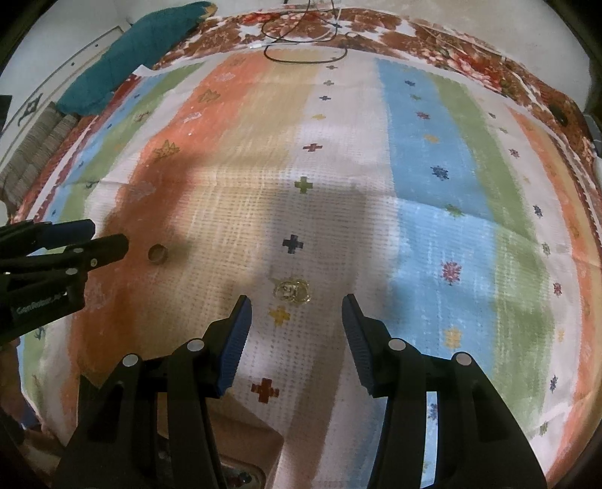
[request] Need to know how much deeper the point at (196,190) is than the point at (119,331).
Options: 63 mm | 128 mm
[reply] 63 mm
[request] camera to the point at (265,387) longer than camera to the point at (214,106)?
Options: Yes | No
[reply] No
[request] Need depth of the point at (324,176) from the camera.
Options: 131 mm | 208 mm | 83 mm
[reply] 208 mm
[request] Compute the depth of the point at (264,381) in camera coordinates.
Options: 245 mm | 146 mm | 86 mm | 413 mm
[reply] 146 mm
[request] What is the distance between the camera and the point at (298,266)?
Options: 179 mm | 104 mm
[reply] 179 mm
